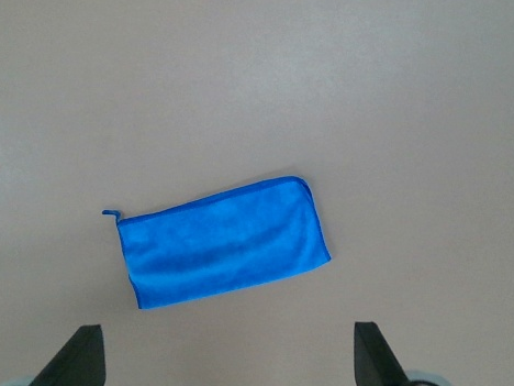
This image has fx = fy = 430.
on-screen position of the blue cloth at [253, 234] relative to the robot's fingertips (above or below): above
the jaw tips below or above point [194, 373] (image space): above
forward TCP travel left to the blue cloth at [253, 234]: 438 millimetres
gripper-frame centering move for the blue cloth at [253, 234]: right 9 millimetres, down 74 millimetres
